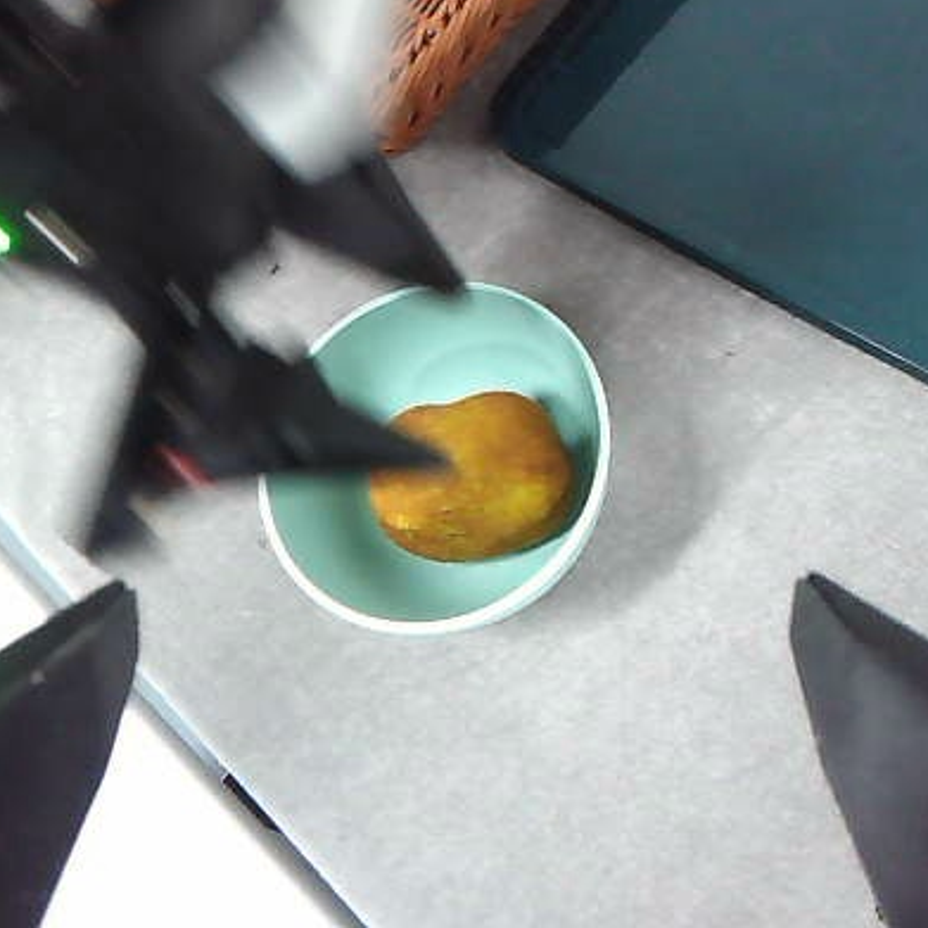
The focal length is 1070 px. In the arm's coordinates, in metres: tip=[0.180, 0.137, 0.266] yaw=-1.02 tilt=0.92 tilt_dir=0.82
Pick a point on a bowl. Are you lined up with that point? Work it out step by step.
Bowl: at (331, 558)
Going straight down, the gripper lands at: (719, 824)
Offset right in the picture ≈ -0.116 m
Offset up in the picture ≈ 0.079 m
Picture right, in the arm's axes = (cos(yaw), sin(yaw)) = (cos(-1.02), sin(-1.02)) = (0.523, -0.852)
Picture up, in the arm's axes = (-sin(yaw), cos(yaw)) = (0.852, 0.523)
Move = offset right × picture right + offset up × picture up = -0.116 × (0.523, -0.852) + 0.079 × (0.852, 0.523) = (0.007, 0.140) m
Target = tip + move = (0.180, 0.137) + (0.007, 0.140) = (0.187, 0.277) m
Distance to move = √(0.007² + 0.140²) = 0.140 m
Lined up (within 0.02 m)? 0.140 ≥ 0.02, so no
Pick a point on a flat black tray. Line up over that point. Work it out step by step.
Flat black tray: at (874, 148)
Going straight down, the gripper lands at: (719, 824)
Offset right in the picture ≈ 0.081 m
Offset up in the picture ≈ 0.228 m
Picture right, in the arm's axes = (cos(yaw), sin(yaw)) = (cos(-1.02), sin(-1.02)) = (0.523, -0.852)
Picture up, in the arm's axes = (-sin(yaw), cos(yaw)) = (0.852, 0.523)
Move = offset right × picture right + offset up × picture up = 0.081 × (0.523, -0.852) + 0.228 × (0.852, 0.523) = (0.237, 0.050) m
Target = tip + move = (0.180, 0.137) + (0.237, 0.050) = (0.417, 0.187) m
Distance to move = √(0.237² + 0.050²) = 0.242 m
Lined up to begin with (within 0.02 m)? 0.242 ≥ 0.02, so no
